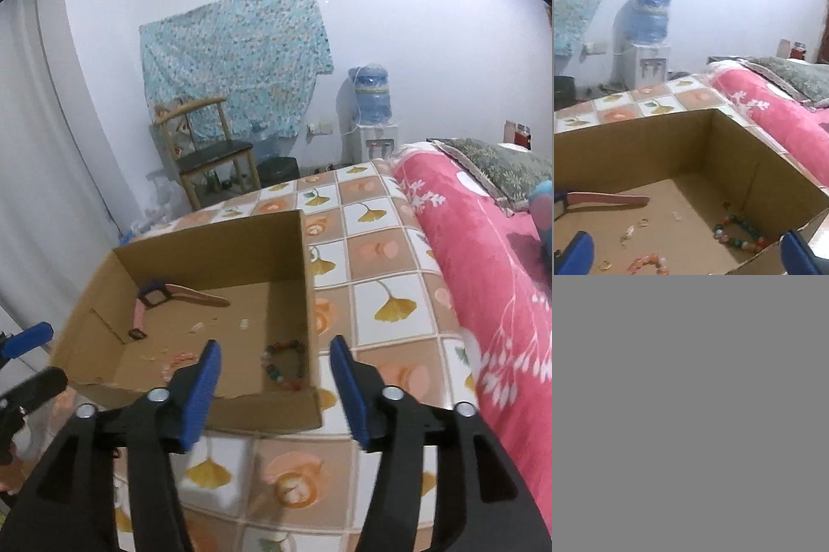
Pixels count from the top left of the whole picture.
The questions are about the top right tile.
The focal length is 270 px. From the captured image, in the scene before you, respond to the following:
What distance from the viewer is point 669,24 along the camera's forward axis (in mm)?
1906

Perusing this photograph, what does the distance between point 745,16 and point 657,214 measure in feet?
7.391

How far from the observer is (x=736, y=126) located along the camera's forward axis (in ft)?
1.145

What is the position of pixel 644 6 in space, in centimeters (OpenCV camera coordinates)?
(-30.2, -86.7, 156.8)

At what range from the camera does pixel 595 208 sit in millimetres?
332

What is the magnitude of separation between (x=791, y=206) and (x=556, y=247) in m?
0.285

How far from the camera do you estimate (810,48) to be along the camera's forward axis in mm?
2765

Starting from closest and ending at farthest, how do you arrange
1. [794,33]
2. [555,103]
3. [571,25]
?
[555,103]
[571,25]
[794,33]

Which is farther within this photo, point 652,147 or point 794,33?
point 794,33

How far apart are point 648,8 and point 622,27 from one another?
0.948 feet

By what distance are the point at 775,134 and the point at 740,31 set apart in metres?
1.929

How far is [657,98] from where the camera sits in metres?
0.642

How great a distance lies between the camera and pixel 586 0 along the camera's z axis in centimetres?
152.6

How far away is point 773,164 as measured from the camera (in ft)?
0.993

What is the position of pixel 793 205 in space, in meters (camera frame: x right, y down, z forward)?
(0.118, 0.076, 0.283)

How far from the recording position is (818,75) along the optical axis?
795 millimetres

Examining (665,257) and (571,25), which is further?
(571,25)
